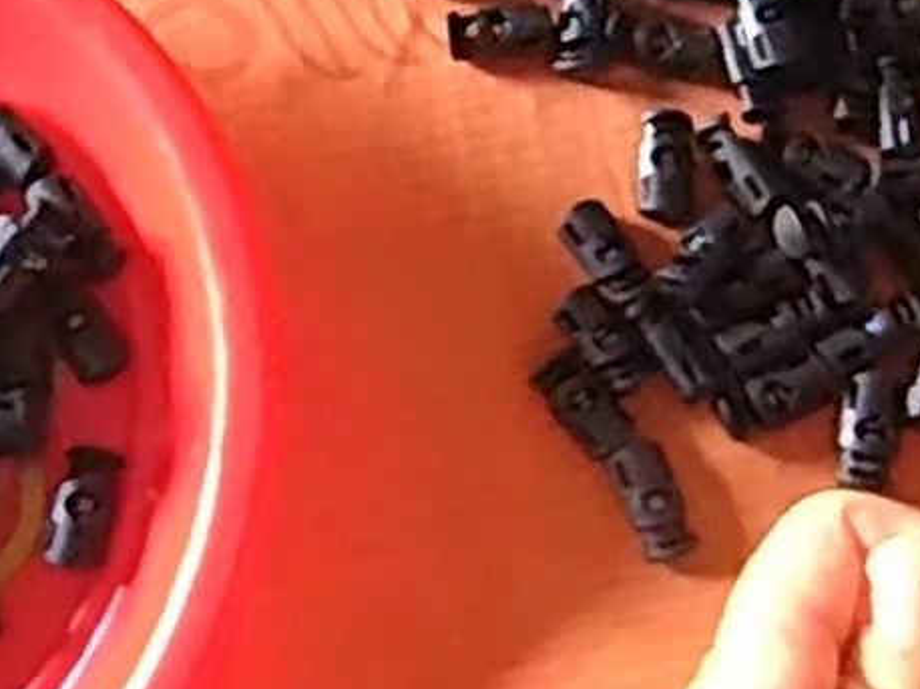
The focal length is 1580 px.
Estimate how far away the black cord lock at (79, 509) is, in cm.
35.9
